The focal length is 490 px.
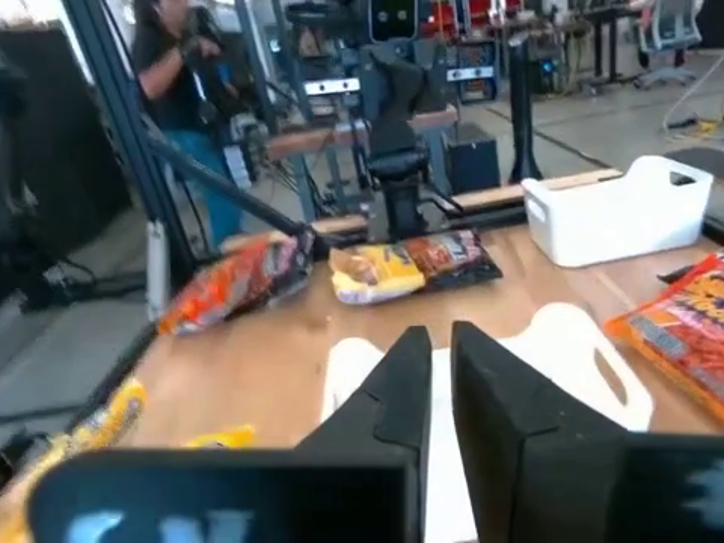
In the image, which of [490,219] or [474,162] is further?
[474,162]

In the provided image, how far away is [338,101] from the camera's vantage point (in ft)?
1.441

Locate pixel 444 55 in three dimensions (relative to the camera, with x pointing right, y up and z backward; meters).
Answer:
(0.071, 0.187, -0.423)

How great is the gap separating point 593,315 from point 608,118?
13.664ft

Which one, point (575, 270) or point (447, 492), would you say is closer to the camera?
point (447, 492)

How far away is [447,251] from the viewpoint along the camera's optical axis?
2.022ft

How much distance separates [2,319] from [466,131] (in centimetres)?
306.5

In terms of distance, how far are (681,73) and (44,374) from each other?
5511mm

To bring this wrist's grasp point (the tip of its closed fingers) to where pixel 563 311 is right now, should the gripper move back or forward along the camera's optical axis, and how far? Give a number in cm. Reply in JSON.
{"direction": "forward", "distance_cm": 26.6}

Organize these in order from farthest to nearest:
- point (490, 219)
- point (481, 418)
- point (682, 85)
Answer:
1. point (682, 85)
2. point (490, 219)
3. point (481, 418)

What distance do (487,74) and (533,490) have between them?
451 millimetres

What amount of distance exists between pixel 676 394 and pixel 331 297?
402mm

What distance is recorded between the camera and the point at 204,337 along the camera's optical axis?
622 millimetres

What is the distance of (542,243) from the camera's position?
625mm

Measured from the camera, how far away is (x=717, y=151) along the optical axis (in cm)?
315.2

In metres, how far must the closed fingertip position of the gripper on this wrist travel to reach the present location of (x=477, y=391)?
0.026

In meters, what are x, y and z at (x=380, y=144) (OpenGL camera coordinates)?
(0.027, 0.176, -0.683)

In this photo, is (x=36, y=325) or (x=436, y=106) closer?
(x=436, y=106)

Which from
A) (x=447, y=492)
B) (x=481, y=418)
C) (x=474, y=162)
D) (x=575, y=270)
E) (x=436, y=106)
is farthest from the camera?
(x=474, y=162)

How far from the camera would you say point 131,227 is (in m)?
3.755

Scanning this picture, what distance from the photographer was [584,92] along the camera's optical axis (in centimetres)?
481.7

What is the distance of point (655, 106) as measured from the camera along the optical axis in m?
4.014

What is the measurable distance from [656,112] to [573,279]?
4.164 meters

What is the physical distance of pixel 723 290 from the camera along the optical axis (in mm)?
394

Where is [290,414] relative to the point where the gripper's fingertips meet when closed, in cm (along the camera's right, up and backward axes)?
(-8.0, -11.1, -34.3)

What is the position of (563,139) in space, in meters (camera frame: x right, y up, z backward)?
(1.553, 1.017, -3.726)

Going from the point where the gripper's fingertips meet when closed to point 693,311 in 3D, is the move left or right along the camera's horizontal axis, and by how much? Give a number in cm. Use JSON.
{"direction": "right", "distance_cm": 25.8}
